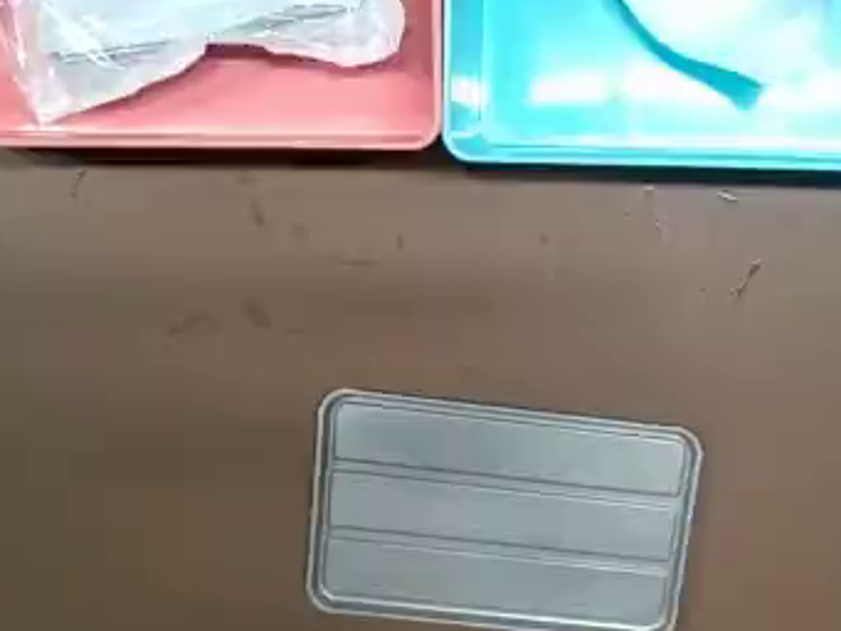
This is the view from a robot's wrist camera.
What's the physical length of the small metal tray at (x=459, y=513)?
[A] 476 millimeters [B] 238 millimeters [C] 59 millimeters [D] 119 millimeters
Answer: B
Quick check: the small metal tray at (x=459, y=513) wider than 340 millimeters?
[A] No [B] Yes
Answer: A
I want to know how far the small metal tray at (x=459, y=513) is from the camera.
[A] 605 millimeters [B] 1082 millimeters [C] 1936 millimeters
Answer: A
